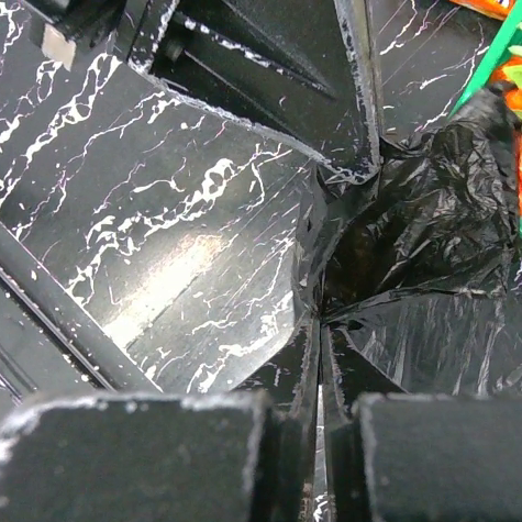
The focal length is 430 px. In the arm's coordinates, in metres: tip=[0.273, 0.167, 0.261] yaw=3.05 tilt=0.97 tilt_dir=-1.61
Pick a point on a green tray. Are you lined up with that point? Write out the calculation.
Green tray: pixel (509, 35)
Spot straight below the gripper: (344, 316)
Error right in the picture ≈ 0.134 m
Error up in the picture ≈ 0.220 m
Picture right, in the arm's axes = (cos(yaw), sin(yaw)) = (cos(3.05), sin(3.05)) = (-0.996, 0.091)
Picture up, in the arm's axes = (-sin(yaw), cos(yaw)) = (-0.091, -0.996)
Move = error right × picture right + error up × picture up = 0.134 × (-0.996, 0.091) + 0.220 × (-0.091, -0.996) = (-0.153, -0.207) m
New position = tip + move = (0.273, 0.167) + (-0.153, -0.207) = (0.120, -0.040) m
Length of the move = √((-0.153)² + (-0.207)²) = 0.257 m
Lined up (within 0.02 m)? 0.257 ≥ 0.02, so no
